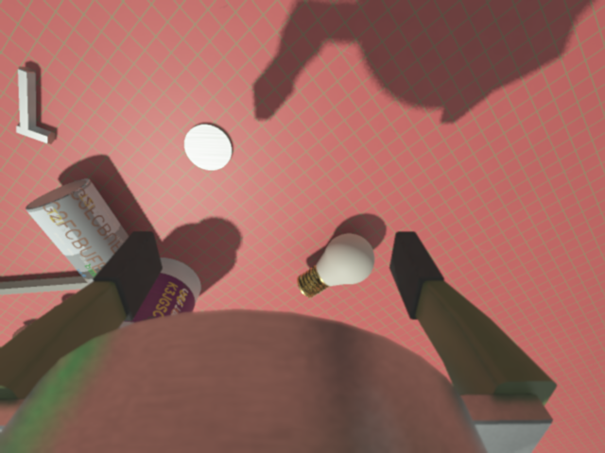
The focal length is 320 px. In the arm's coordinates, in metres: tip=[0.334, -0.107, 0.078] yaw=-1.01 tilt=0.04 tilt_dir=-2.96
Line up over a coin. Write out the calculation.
Coin: pixel (208, 146)
Spot straight below the gripper: (285, 170)
Error right in the picture ~ -0.042 m
Error up in the picture ~ 0.014 m
Picture right, in the arm's axes = (cos(yaw), sin(yaw)) = (cos(-1.01), sin(-1.01)) = (0.532, -0.847)
Picture up, in the arm's axes = (-sin(yaw), cos(yaw)) = (0.847, 0.532)
Move = error right * picture right + error up * picture up = -0.042 * (0.532, -0.847) + 0.014 * (0.847, 0.532) = (-0.010, 0.043) m
Target = tip + move = (0.334, -0.107) + (-0.010, 0.043) = (0.324, -0.064) m
Distance to move = sqrt((-0.010)**2 + 0.043**2) = 0.044 m
Lined up before the move (within 0.02 m)? 0.044 >= 0.02, so no
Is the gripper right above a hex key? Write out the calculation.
Hex key: pixel (29, 108)
Spot straight below the gripper: (285, 170)
Error right in the picture ~ -0.128 m
Error up in the picture ~ 0.035 m
Picture right, in the arm's axes = (cos(yaw), sin(yaw)) = (cos(-1.01), sin(-1.01)) = (0.532, -0.847)
Picture up, in the arm's axes = (-sin(yaw), cos(yaw)) = (0.847, 0.532)
Move = error right * picture right + error up * picture up = -0.128 * (0.532, -0.847) + 0.035 * (0.847, 0.532) = (-0.038, 0.127) m
Target = tip + move = (0.334, -0.107) + (-0.038, 0.127) = (0.296, 0.020) m
Distance to move = sqrt((-0.038)**2 + 0.127**2) = 0.133 m
Lined up (within 0.02 m)? 0.133 >= 0.02, so no
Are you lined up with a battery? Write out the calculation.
Battery: pixel (79, 226)
Spot straight below the gripper: (285, 170)
Error right in the picture ~ -0.108 m
Error up in the picture ~ -0.020 m
Picture right, in the arm's axes = (cos(yaw), sin(yaw)) = (cos(-1.01), sin(-1.01)) = (0.532, -0.847)
Picture up, in the arm's axes = (-sin(yaw), cos(yaw)) = (0.847, 0.532)
Move = error right * picture right + error up * picture up = -0.108 * (0.532, -0.847) + (-0.020) * (0.847, 0.532) = (-0.074, 0.081) m
Target = tip + move = (0.334, -0.107) + (-0.074, 0.081) = (0.260, -0.026) m
Distance to move = sqrt((-0.074)**2 + 0.081**2) = 0.110 m
Lined up (within 0.02 m)? 0.110 >= 0.02, so no
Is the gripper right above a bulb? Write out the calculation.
Bulb: pixel (338, 265)
Spot straight below the gripper: (285, 170)
Error right in the picture ~ 0.031 m
Error up in the picture ~ -0.047 m
Picture right, in the arm's axes = (cos(yaw), sin(yaw)) = (cos(-1.01), sin(-1.01)) = (0.532, -0.847)
Picture up, in the arm's axes = (-sin(yaw), cos(yaw)) = (0.847, 0.532)
Move = error right * picture right + error up * picture up = 0.031 * (0.532, -0.847) + (-0.047) * (0.847, 0.532) = (-0.023, -0.051) m
Target = tip + move = (0.334, -0.107) + (-0.023, -0.051) = (0.311, -0.158) m
Distance to move = sqrt((-0.023)**2 + (-0.051)**2) = 0.056 m
Lined up (within 0.02 m)? 0.056 >= 0.02, so no
